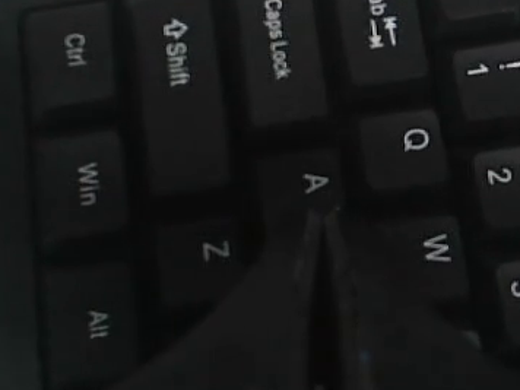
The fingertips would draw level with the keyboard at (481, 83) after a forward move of 2.1 centimeters.
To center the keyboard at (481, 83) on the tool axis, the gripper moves 2.9 centimeters right and 3.1 centimeters up.
